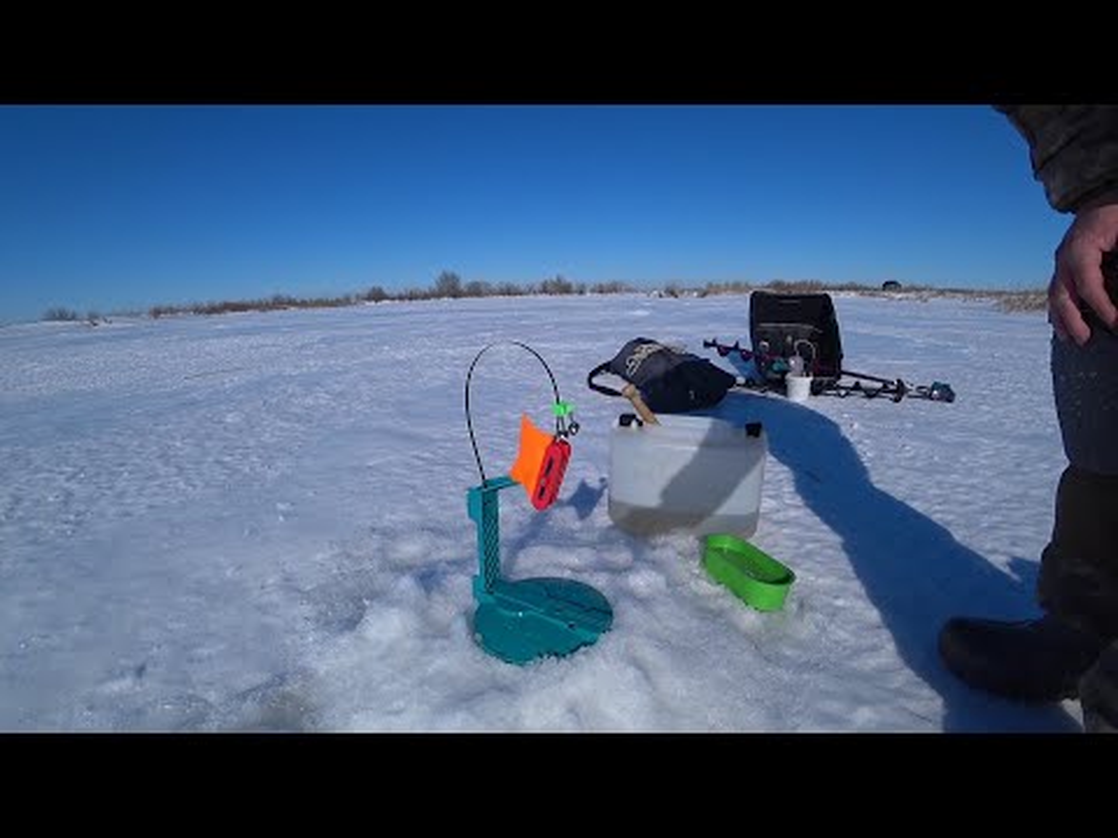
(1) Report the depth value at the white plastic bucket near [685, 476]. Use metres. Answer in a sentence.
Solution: The white plastic bucket near [685, 476] sits 1.37 m from the camera.
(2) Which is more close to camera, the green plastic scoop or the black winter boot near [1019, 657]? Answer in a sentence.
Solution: Checking the green plastic scoop against the black winter boot near [1019, 657], the one with less depth is the black winter boot.
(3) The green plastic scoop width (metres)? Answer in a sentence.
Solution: A gripper closing on the green plastic scoop needs an opening of about 0.10 m.
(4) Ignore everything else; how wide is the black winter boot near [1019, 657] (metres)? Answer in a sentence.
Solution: The width of the black winter boot near [1019, 657] is 0.11 m.
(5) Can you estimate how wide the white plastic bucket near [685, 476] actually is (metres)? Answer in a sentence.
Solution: The estimated width of the white plastic bucket near [685, 476] is 0.32 m.
